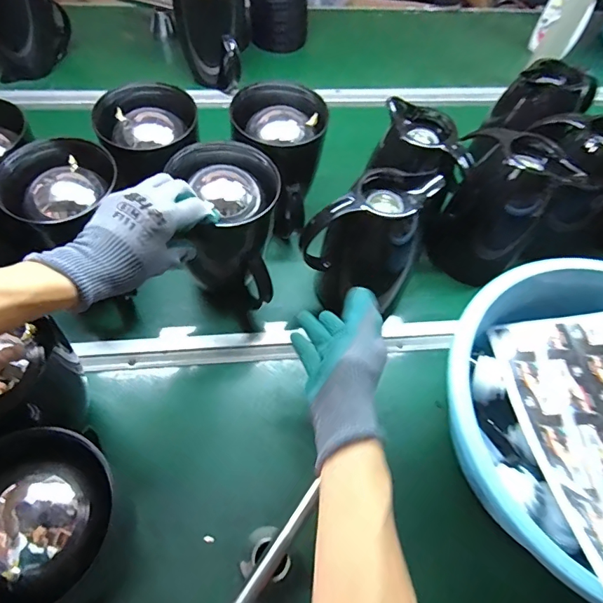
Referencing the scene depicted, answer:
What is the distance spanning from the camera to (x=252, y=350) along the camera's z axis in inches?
23.71

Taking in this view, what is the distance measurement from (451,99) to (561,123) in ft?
1.144

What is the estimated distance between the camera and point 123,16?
101.2cm

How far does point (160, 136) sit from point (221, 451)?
16.59 inches

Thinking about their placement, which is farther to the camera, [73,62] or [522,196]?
[73,62]

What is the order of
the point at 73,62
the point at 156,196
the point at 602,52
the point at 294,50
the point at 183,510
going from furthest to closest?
1. the point at 602,52
2. the point at 294,50
3. the point at 73,62
4. the point at 183,510
5. the point at 156,196

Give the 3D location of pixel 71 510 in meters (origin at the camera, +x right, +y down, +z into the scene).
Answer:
(-0.188, 0.171, 0.350)

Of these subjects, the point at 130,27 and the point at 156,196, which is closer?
the point at 156,196

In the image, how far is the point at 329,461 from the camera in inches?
13.82

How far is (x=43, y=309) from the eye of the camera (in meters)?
0.341

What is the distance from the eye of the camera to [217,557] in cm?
47.4

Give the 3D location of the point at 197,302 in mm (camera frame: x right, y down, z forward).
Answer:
(-155, 2, 648)

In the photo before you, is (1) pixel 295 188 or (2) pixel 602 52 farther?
(2) pixel 602 52

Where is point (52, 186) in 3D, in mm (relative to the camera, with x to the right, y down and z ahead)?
(-285, -132, 492)

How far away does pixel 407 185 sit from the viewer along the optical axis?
1.730 ft

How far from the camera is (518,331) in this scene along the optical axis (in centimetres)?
57.6

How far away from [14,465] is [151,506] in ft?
0.654

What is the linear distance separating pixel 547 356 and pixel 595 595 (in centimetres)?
25.7

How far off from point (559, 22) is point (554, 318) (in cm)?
63.2

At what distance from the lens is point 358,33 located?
102.2 cm

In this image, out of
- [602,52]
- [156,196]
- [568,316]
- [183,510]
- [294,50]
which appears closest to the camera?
[156,196]

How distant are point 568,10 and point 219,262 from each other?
32.62 inches

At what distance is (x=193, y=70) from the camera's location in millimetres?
888
